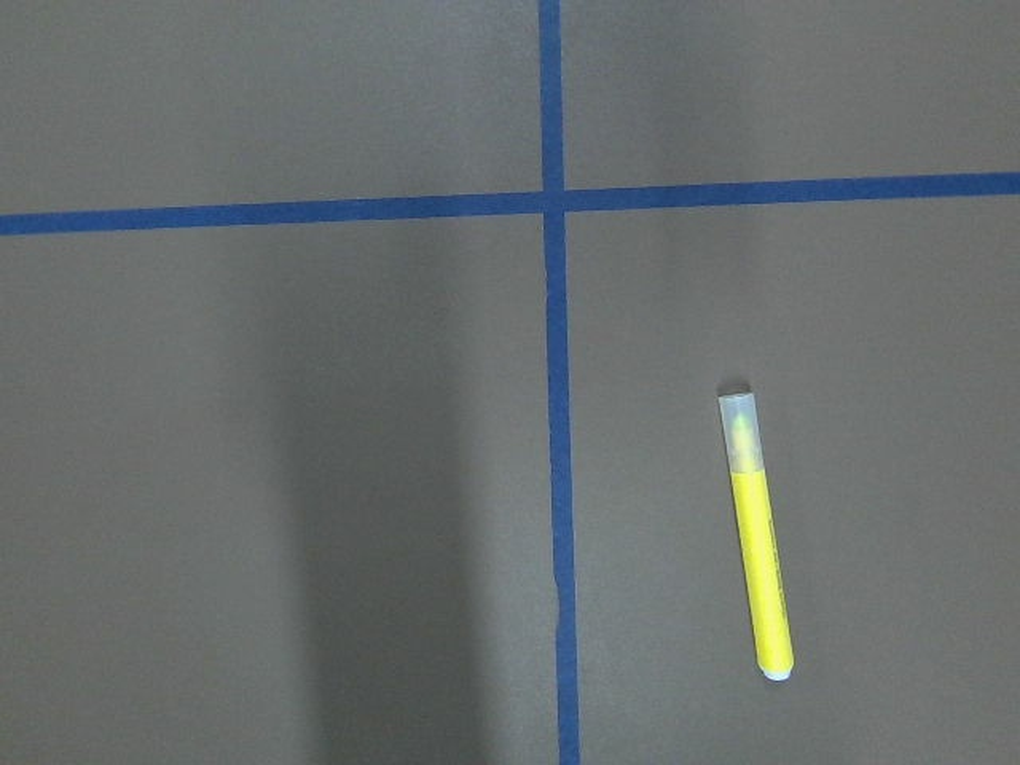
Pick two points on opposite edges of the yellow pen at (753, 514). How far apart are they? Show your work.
Physical span ≈ 13.4 cm
Edges: (735, 394), (778, 679)
Apparent span = √((778 − 735)² + (679 − 394)²) = 288 px
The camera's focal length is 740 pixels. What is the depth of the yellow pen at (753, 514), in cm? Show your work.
Distance = focal length × physical span ÷ apparent span = 740 × 13.4 ÷ 288 = 34.4 cm
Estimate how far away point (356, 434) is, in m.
0.360
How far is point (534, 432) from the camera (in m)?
0.354
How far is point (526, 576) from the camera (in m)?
0.358
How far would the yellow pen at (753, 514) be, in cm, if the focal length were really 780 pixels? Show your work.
Distance = focal length × physical span ÷ apparent span = 780 × 13.4 ÷ 288 = 36.3 cm
